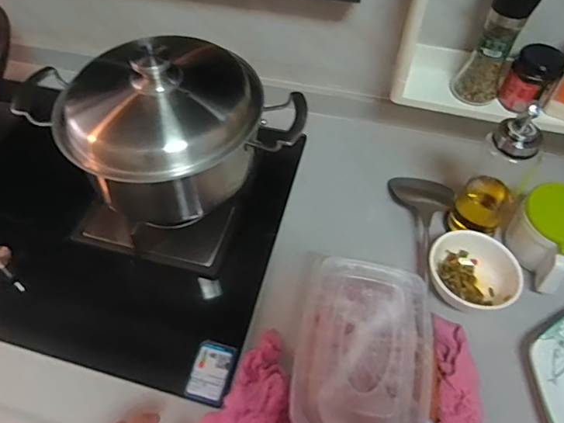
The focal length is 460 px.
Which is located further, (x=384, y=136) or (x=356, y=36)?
(x=384, y=136)

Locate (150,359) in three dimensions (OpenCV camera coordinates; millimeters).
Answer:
(-331, 360, 1202)

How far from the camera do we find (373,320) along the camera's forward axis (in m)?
0.571

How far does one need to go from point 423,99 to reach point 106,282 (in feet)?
2.937

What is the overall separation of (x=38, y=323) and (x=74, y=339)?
0.099m

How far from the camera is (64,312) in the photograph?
3.962ft

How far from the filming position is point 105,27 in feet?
2.692

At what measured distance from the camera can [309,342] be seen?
22.55 inches

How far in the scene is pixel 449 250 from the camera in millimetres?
676

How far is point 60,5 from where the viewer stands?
2.699 feet

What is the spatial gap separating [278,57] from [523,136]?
42.4 cm

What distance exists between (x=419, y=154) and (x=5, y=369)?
0.694m

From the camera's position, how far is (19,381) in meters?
0.586

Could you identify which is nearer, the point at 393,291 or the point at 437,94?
the point at 393,291

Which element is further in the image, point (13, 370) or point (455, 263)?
point (455, 263)

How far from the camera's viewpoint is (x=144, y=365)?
1.212 m

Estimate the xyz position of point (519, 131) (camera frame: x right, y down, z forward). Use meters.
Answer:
(0.278, -0.097, 0.536)

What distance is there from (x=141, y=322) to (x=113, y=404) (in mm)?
636

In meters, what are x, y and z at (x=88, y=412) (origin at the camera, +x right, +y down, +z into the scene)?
(-0.229, 0.231, 0.573)

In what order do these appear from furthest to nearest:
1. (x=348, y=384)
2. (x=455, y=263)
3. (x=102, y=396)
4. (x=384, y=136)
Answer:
(x=384, y=136), (x=455, y=263), (x=102, y=396), (x=348, y=384)

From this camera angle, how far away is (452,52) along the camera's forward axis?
702 millimetres

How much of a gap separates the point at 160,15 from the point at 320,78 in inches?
12.06

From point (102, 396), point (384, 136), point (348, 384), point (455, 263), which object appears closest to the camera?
point (348, 384)
